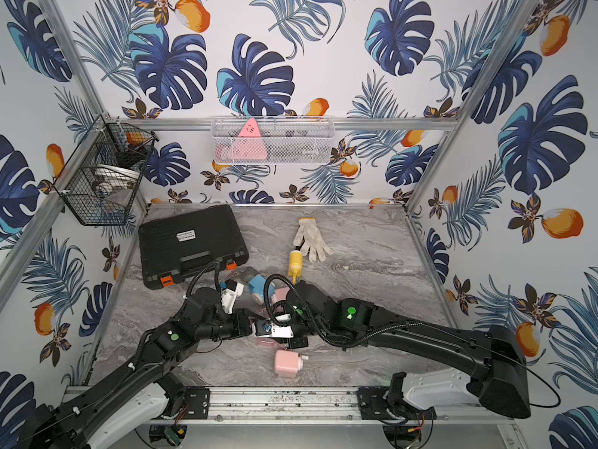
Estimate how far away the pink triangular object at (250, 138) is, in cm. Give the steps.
Opposite edges: (250, 118), (250, 159)
Physical span ≈ 13.2 cm
Span in the image = 159 - 118 = 41 px
Focal length ≈ 280 px
Distance = focal length × physical span / span in the image = 280 × 13.2 / 41 = 90.1 cm
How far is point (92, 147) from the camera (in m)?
0.852
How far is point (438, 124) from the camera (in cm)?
96.1
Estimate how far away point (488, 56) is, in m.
0.806
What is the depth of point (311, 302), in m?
0.544
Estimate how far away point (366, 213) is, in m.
1.226
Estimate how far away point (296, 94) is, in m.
0.898
